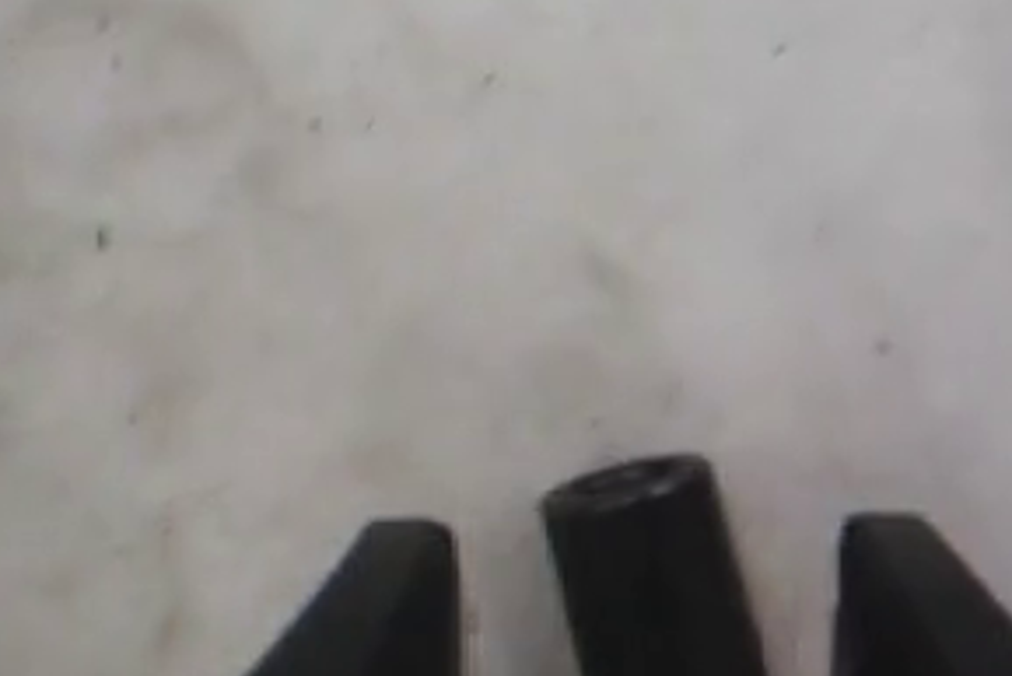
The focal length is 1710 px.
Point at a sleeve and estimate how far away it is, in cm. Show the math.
Location: (667, 653)
Endpoints: (583, 674), (759, 628)
Size in pixels = √((759 - 583)² + (674 - 628)²) = 182 px
Physical size ≈ 1.7 cm
Distance from the camera = focal length × physical size / size in pixels = 1710 × 1.7 / 182 = 16.0 cm
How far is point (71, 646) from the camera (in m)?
0.163
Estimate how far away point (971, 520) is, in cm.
17.6
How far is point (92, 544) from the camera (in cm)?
16.4
